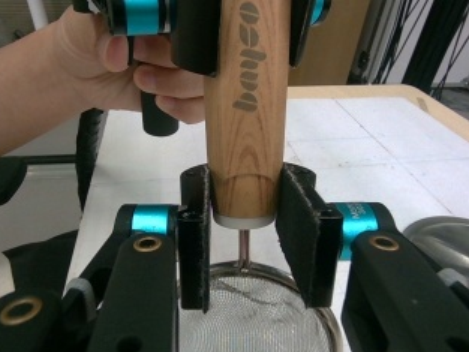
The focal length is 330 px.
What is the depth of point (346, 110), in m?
0.527
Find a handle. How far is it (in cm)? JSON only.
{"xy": [244, 93], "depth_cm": 7.8}
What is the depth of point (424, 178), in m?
0.383
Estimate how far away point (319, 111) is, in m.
0.520
